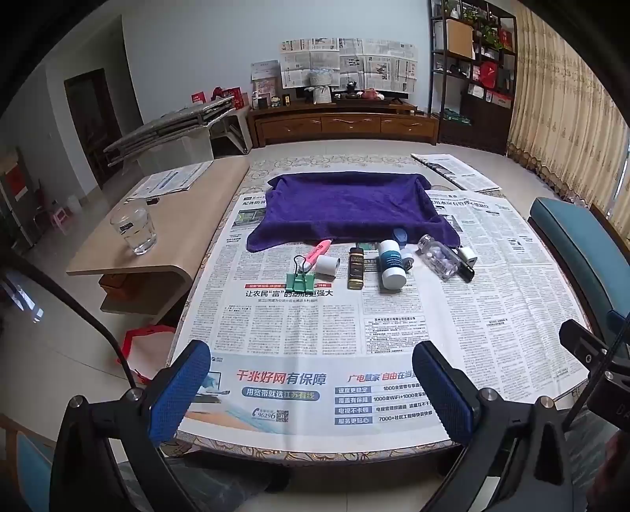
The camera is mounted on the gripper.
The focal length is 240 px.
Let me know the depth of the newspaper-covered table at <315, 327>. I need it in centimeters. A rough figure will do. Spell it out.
thirty-two centimetres
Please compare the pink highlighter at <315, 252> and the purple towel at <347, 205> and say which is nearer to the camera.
the pink highlighter
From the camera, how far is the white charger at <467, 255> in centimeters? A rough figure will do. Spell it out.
thirty-five centimetres
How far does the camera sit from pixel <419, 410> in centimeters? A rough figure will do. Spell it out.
twenty-three centimetres
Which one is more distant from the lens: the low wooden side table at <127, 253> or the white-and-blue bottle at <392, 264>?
the low wooden side table
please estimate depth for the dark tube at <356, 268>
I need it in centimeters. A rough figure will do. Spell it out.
thirty-seven centimetres
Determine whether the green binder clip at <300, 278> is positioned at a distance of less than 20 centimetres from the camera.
no
